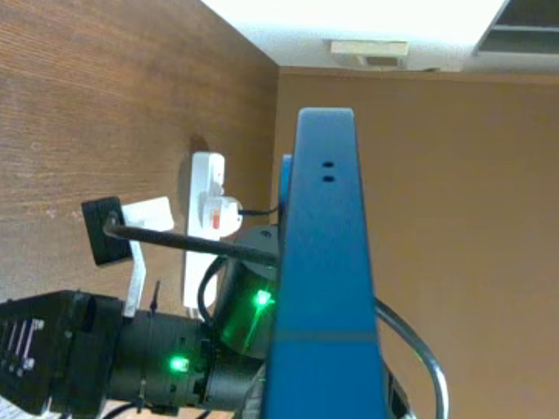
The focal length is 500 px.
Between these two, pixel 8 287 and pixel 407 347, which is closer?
pixel 8 287

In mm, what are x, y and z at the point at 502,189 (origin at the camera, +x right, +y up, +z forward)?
(429, 38, 923)

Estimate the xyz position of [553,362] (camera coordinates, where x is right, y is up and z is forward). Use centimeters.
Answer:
(52.5, -29.4, 91.0)

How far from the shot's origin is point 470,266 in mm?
945

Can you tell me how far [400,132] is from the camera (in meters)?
0.98

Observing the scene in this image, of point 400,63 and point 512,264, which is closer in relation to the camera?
point 400,63

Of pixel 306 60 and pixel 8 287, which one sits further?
pixel 306 60

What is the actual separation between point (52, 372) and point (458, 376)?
34.26 inches

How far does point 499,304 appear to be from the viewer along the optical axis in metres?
0.93

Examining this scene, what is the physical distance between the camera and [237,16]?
0.70 m

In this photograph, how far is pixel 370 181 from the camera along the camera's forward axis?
99.5cm

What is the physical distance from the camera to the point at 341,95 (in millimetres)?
1010

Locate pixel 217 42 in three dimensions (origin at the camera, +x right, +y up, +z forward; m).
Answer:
(-0.085, 0.233, 0.704)

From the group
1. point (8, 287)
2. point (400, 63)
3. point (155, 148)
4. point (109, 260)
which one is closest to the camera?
point (109, 260)

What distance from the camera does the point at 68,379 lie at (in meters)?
0.28

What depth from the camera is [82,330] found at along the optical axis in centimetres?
28.9

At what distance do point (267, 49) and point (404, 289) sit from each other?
20.80 inches

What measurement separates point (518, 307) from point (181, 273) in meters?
0.65

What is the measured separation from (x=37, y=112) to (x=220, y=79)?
1.230 feet

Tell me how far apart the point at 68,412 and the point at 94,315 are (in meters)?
0.05

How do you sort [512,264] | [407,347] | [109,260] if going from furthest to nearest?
[407,347] > [512,264] > [109,260]

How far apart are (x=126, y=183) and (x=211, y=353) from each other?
254 mm

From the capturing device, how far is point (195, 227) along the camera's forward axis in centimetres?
66.4
